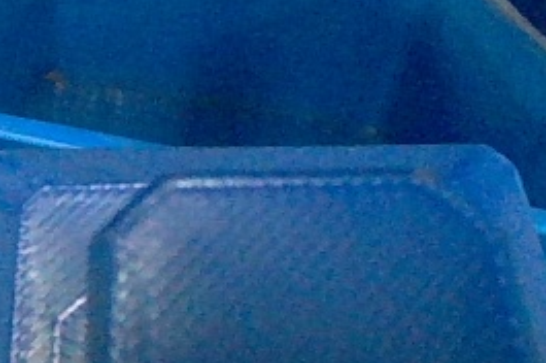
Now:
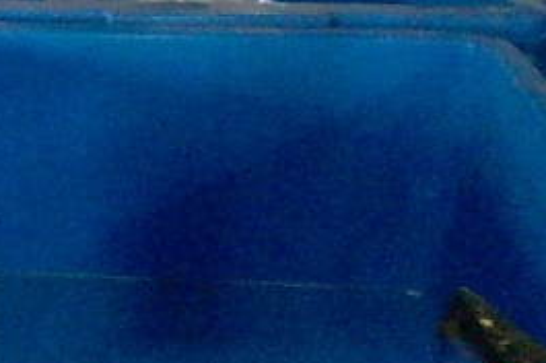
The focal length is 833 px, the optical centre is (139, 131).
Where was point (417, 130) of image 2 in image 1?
[388, 6]
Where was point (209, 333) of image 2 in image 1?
[229, 127]
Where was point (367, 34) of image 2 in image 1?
out of view
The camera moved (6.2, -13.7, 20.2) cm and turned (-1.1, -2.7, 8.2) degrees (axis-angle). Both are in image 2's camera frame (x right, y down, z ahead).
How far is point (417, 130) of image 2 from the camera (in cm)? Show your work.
In image 1: (388, 6)
Lens distortion: small
With the camera's turn undone = (388, 6) rotated by (1.1, 2.7, -8.2) degrees = (410, -50)
Shift in y = -50 - 130 = -180 px
Pixels from centre = -50 - 131 = -181 px
Depth = (focal length * move down - pixels from centre * move ahead) / shift = (833 * (-13.7) - (-181) * 20.2) / (-180) = (-11412.1 - (-3656.2)) / (-180) = -7755.9 / (-180) = 43.1 cm
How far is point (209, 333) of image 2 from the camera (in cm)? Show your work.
In image 1: (229, 127)
Lens distortion: small
With the camera's turn undone = (229, 127) rotated by (1.1, 2.7, -8.2) degrees = (266, 95)
Shift in y = 95 - 333 = -238 px
Pixels from centre = 95 - 131 = -36 px
Depth = (focal length * move down - pixels from centre * move ahead) / shift = (833 * (-13.7) - (-36) * 20.2) / (-238) = (-11412.1 - (-727.2)) / (-238) = -10684.9 / (-238) = 44.9 cm
